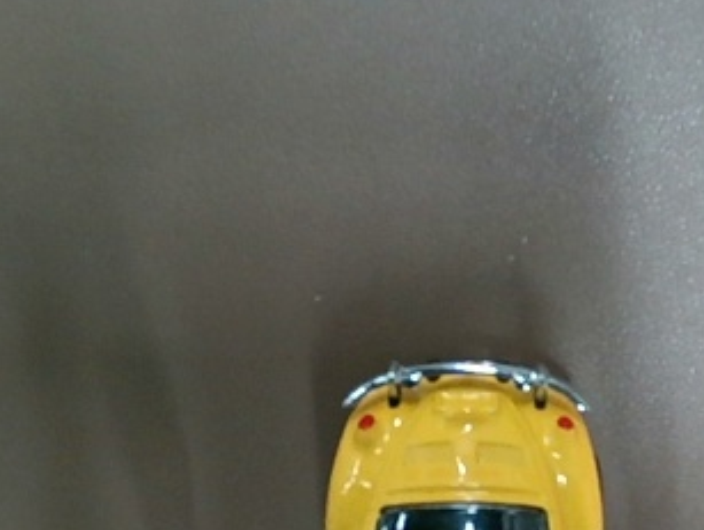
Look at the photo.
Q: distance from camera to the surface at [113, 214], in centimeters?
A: 16.0 cm
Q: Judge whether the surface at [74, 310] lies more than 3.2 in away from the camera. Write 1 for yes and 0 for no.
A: 1
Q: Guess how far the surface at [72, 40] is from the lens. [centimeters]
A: 15.8 cm
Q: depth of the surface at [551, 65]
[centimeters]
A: 14.5 cm
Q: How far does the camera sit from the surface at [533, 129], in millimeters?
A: 147 mm
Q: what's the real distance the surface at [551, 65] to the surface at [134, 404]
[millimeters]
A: 92 mm
